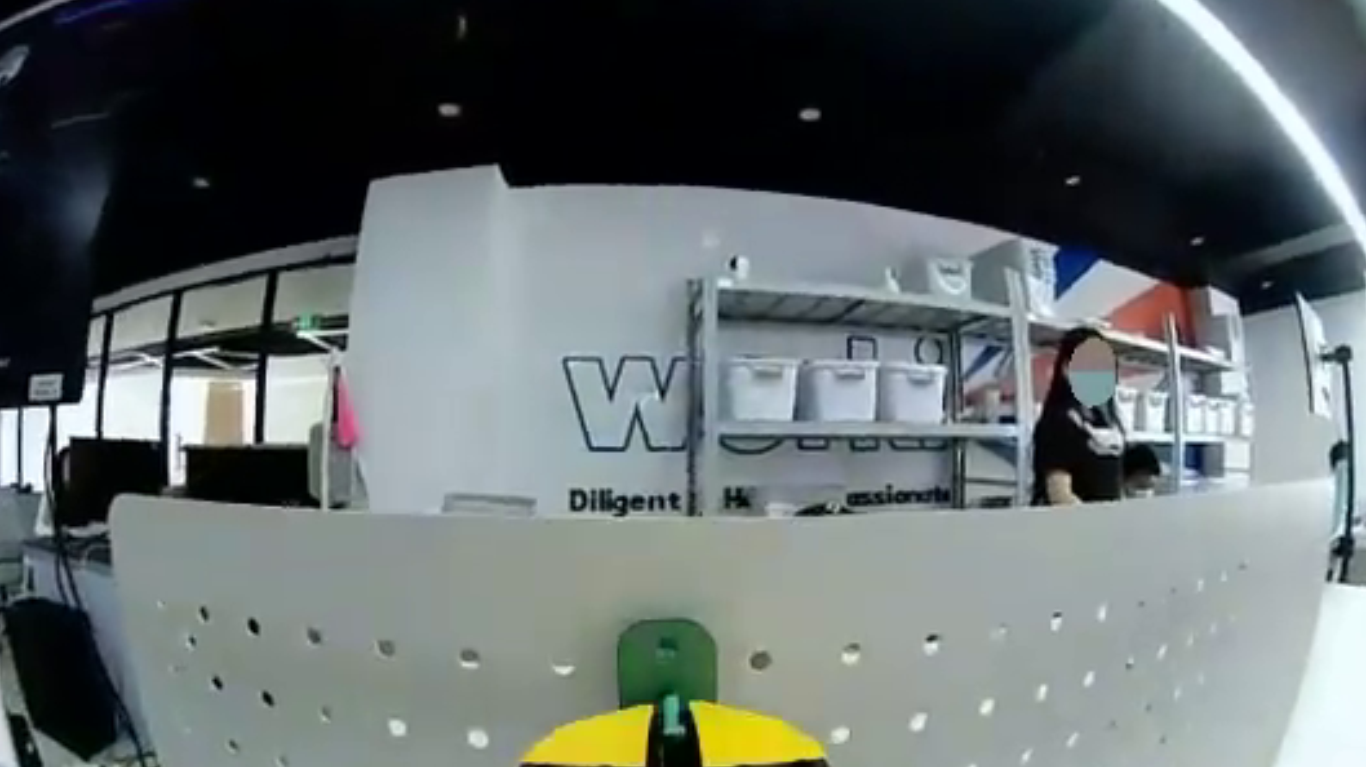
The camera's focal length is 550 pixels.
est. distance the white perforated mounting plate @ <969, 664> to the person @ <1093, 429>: 169.2 centimetres
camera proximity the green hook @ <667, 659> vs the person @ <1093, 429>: The green hook
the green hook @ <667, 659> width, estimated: 2.5 centimetres
